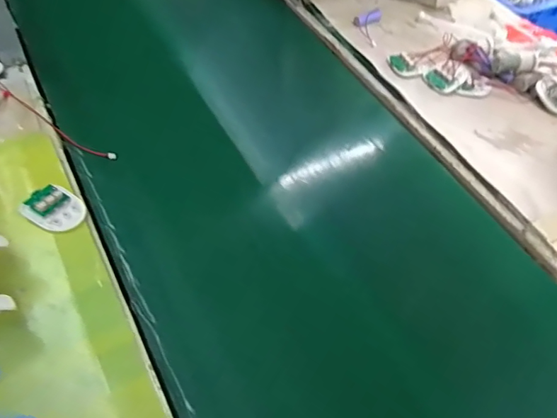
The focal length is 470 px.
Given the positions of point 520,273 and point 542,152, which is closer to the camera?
point 542,152

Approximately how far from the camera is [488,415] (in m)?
0.686

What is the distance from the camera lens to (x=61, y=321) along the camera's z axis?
0.414 m

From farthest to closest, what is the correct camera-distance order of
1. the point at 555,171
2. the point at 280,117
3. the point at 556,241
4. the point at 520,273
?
the point at 280,117, the point at 520,273, the point at 555,171, the point at 556,241

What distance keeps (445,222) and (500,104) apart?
191mm

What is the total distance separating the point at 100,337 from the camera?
409 mm

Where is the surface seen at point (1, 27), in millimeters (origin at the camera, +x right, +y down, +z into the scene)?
(-343, -224, 579)

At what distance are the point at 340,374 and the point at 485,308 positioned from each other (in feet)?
0.793

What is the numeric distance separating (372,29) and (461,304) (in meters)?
0.441

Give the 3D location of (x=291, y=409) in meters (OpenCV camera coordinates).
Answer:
(0.021, 0.311, 0.738)

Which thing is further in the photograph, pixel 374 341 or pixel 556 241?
pixel 374 341

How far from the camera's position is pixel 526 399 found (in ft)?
2.194

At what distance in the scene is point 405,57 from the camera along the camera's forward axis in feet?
2.247

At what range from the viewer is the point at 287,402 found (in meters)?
0.738

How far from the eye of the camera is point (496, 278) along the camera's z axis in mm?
708

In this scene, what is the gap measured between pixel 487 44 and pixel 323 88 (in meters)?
0.338

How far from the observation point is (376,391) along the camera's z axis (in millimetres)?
741

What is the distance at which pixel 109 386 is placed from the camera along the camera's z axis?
1.278 feet

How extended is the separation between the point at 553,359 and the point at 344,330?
289 millimetres

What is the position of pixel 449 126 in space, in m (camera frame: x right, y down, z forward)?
(0.220, -0.106, 0.614)

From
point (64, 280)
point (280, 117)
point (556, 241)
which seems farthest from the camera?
point (280, 117)

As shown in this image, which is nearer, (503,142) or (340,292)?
(503,142)

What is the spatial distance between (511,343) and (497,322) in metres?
0.033
